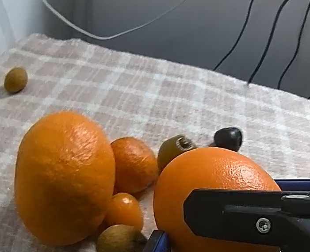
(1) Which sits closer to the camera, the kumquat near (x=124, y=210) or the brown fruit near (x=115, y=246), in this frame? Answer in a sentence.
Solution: The closer one is the brown fruit.
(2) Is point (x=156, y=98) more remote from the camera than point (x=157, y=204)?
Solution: Yes.
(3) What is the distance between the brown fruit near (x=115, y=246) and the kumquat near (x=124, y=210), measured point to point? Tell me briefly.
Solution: 2.7 cm
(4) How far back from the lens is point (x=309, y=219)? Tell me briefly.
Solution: Roughly 6.3 cm.
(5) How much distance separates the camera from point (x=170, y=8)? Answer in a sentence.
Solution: It's about 44.1 cm away.
